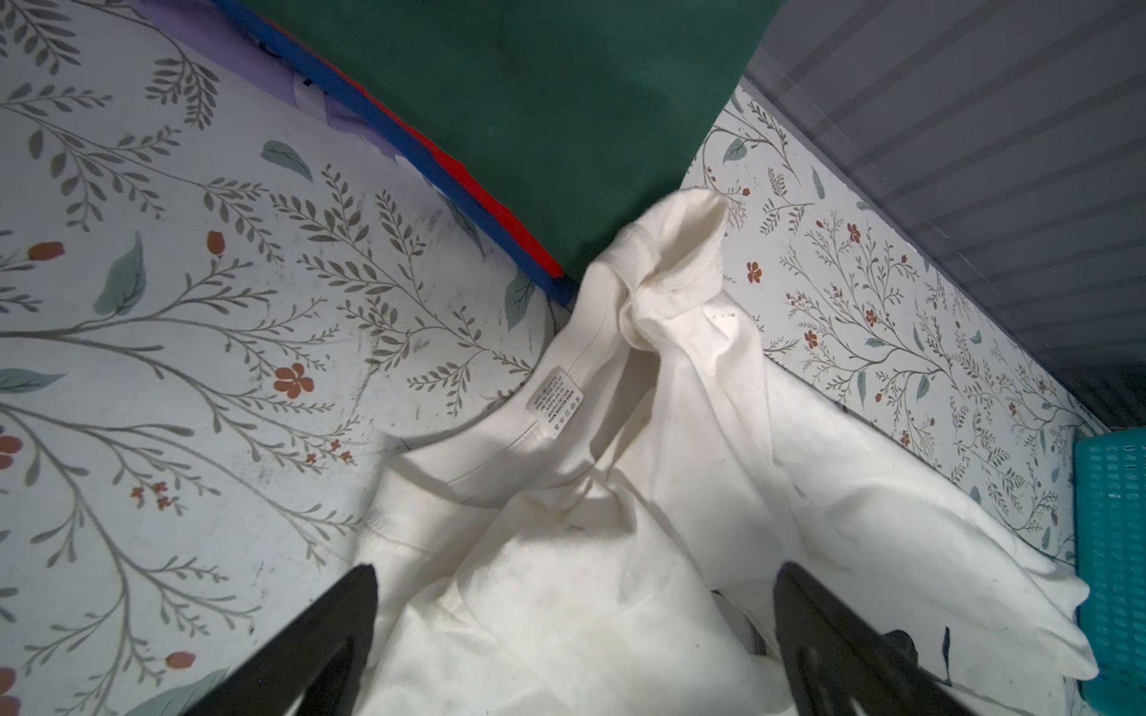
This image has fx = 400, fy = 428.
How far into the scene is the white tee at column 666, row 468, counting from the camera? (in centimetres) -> 23.3 centimetres, roughly.
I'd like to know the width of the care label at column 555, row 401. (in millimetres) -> 24 millimetres, roughly.
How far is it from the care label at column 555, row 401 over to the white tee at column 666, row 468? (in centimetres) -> roughly 7.4 centimetres
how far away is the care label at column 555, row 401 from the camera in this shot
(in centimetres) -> The camera is 22.9 centimetres from the care label at column 555, row 401.
